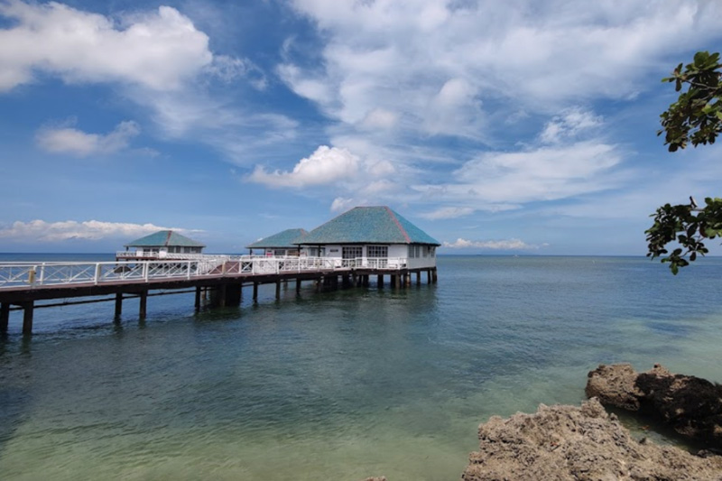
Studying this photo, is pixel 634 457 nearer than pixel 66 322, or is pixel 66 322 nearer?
pixel 634 457

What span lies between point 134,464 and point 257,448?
1.89m

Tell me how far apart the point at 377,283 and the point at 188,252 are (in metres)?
33.0

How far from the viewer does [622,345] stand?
1458cm

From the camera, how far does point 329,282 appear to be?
3466cm

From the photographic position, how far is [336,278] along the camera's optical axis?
33.2 metres

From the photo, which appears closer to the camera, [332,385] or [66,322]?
[332,385]

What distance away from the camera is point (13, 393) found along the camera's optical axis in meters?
9.01

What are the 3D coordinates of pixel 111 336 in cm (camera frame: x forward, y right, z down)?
(1499, -975, 374)

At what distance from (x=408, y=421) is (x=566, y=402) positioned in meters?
3.94

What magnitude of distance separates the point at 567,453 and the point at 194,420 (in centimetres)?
659

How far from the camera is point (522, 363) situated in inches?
464

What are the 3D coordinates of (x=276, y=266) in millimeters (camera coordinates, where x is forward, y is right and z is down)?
(24844, -5466, 1695)

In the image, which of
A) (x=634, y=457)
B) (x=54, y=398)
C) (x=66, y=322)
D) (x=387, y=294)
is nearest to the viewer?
(x=634, y=457)

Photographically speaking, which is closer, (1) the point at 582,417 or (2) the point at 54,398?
(1) the point at 582,417

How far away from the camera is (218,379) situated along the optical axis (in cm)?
1005

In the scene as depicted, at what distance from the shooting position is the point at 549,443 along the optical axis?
198 inches

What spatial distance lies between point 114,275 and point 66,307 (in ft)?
31.3

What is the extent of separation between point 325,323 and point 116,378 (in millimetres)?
9096

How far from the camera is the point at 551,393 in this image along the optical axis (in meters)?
9.24

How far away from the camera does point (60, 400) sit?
28.2 ft

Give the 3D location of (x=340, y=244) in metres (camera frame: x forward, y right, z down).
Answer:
(32.97, -1.75, 0.31)

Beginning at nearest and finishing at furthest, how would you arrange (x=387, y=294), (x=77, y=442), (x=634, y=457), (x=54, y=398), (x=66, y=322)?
1. (x=634, y=457)
2. (x=77, y=442)
3. (x=54, y=398)
4. (x=66, y=322)
5. (x=387, y=294)
